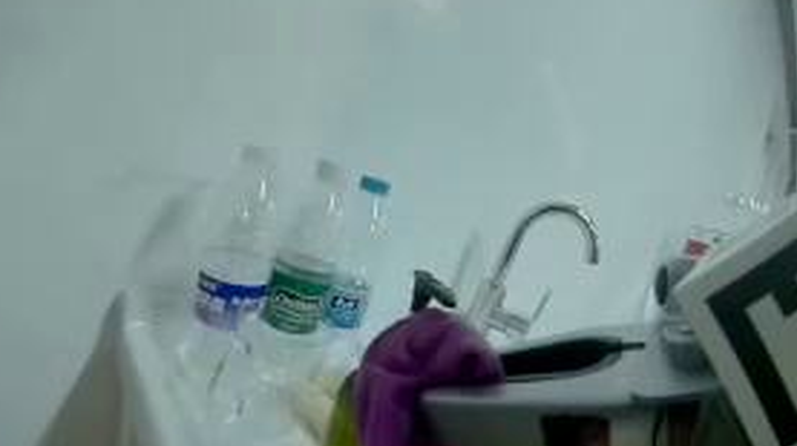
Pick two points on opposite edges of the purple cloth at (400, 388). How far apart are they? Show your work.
Physical size ≈ 6.9 cm
Edge pixels: (358, 423), (472, 331)
Size in pixels = √((472 − 358)² + (423 − 331)²) = 146 px
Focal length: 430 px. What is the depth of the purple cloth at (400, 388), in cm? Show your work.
Depth = focal length × physical size / size in pixels = 430 × 6.9 / 146 = 20.3 cm
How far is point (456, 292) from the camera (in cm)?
70.2
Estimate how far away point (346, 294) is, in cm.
45.0
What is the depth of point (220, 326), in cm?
35.9
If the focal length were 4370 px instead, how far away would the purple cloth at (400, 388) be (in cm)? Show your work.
Depth = focal length × physical size / size in pixels = 4370 × 6.9 / 146 = 206.5 cm
